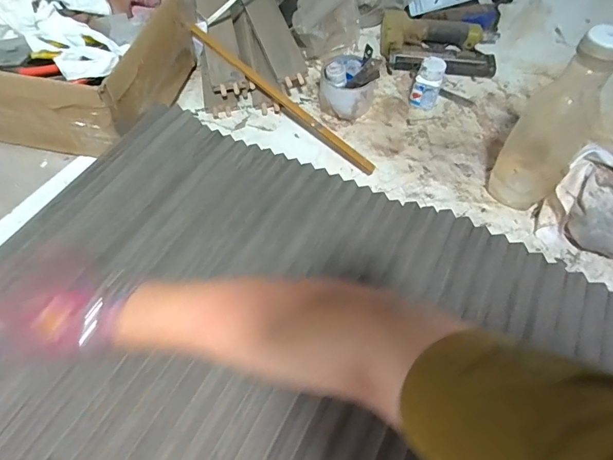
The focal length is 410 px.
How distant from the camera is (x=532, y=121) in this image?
509 mm

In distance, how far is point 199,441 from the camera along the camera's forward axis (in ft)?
1.091

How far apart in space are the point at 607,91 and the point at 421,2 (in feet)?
1.198

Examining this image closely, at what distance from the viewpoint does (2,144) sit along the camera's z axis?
0.586 meters

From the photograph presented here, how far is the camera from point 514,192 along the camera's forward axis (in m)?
0.550

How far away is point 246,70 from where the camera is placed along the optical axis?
63.6 cm

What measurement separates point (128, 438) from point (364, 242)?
0.923 ft

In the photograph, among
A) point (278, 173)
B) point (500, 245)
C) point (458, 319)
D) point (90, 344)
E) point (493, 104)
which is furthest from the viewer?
point (493, 104)

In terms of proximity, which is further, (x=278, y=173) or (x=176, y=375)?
(x=278, y=173)

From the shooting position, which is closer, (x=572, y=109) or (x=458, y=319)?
(x=458, y=319)

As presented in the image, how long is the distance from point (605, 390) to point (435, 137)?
50.5 cm

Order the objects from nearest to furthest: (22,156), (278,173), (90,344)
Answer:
(90,344) < (278,173) < (22,156)

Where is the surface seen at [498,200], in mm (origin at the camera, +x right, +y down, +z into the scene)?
(261, -40, 561)

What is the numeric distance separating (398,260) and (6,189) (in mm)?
516

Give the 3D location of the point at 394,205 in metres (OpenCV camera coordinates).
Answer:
(0.101, -0.029, 0.477)

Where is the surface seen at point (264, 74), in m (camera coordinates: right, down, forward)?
(-0.068, -0.250, 0.662)

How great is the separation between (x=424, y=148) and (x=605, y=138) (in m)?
0.283

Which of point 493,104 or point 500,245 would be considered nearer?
point 500,245

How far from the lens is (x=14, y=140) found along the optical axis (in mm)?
583

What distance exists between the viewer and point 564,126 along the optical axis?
49.3 centimetres

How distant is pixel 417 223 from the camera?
0.462m

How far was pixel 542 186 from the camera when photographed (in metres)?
0.534

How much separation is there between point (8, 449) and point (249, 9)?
68.2 cm
